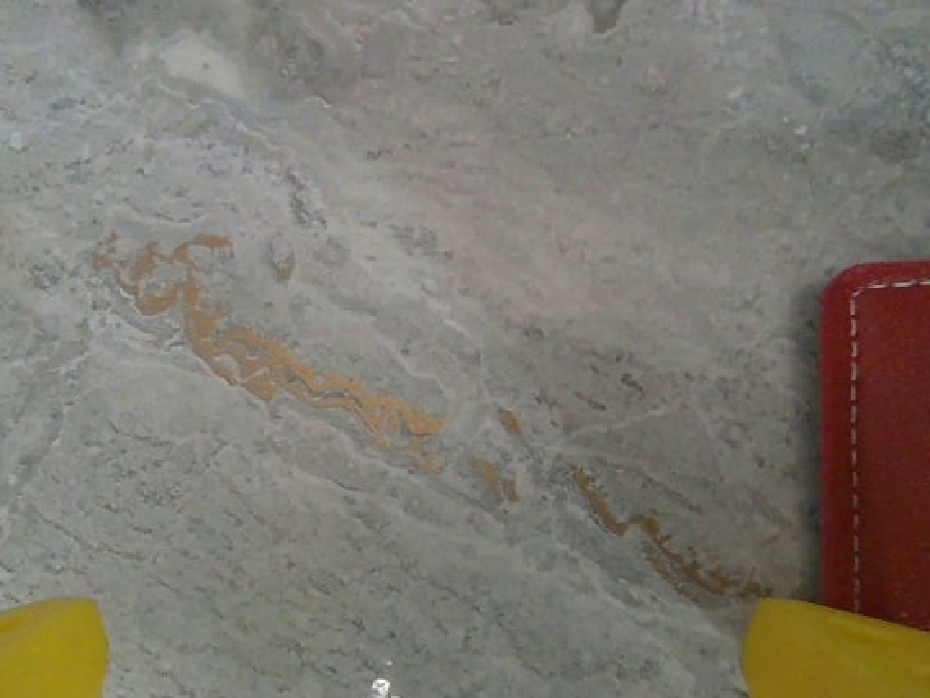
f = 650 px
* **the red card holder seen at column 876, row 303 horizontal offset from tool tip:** Right by 2.5 in.
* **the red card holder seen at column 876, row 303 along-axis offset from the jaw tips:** 0.7 in.
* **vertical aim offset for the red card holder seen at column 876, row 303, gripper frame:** Up by 1.8 in.
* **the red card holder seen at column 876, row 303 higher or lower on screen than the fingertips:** Higher.
